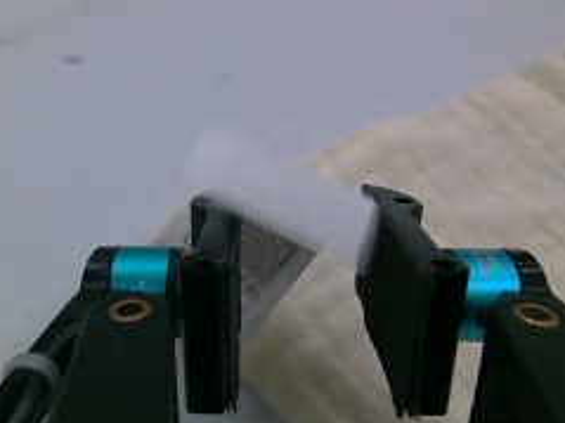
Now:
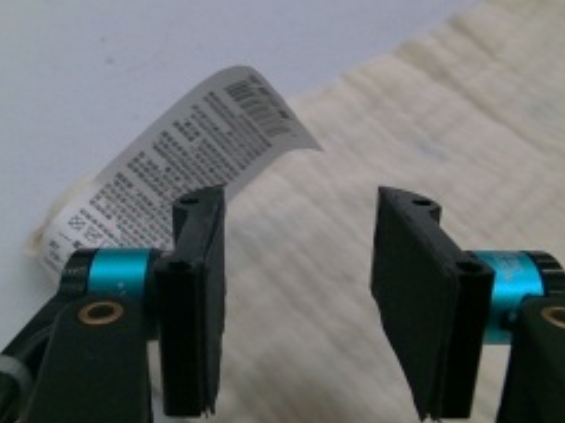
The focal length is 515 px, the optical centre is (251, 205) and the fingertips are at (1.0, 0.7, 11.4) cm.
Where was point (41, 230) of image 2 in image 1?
[158, 241]
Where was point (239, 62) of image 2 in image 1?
[352, 82]
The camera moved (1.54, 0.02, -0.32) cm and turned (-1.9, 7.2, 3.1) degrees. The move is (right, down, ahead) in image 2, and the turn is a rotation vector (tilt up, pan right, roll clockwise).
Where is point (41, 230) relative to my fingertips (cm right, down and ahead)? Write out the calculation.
Same point in image 1: (158, 241)
Lens distortion: small
Corrected for the turn = (158, 241) rotated by (1.9, -7.2, -3.1) degrees = (91, 232)
Disparity in x = 91 − 41 = 50 px
Pixels from centre = 91 − 251 = -160 px
Depth = (focal length × move right − pixels from centre × move ahead) / disparity = (515 × 1.54 − (-160) × (-0.32)) / 50 = (793.1 − 51.2) / 50 = 741.9 / 50 = 14.8 cm
Right of the camera = (x − centre x) × depth / focal length = (41 − 251) × 14.8 / 515 = -6.0 cm
Down from the camera = (y − centre y) × depth / focal length = (230 − 205) × 14.8 / 515 = 0.7 cm
From the fingertips = (right, down, depth) − fingertips = (-6.0, 0.7, 14.8) − (1.0, 0.7, 11.4) = (-7.0, 0.0, 3.4) cm
Between the fingers? no
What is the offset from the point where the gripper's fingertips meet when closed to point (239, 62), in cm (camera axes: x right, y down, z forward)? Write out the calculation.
Same point in image 1: (352, 82)
Lens distortion: small
Corrected for the turn = (352, 82) rotated by (1.9, -7.2, -3.1) degrees = (280, 62)
Disparity in x = 280 − 239 = 41 px
Pixels from centre = 280 − 251 = 29 px
Depth = (focal length × move right − pixels from centre × move ahead) / disparity = (515 × 1.54 − 29 × (-0.32)) / 41 = (793.1 − (-9.28)) / 41 = 802.38 / 41 = 19.6 cm
Right of the camera = (x − centre x) × depth / focal length = (239 − 251) × 19.6 / 515 = -0.5 cm
Down from the camera = (y − centre y) × depth / focal length = (62 − 205) × 19.6 / 515 = -5.4 cm
From the fingertips = (right, down, depth) − fingertips = (-0.5, -5.4, 19.6) − (1.0, 0.7, 11.4) = (-1.5, -6.1, 8.2) cm
Between the fingers? no
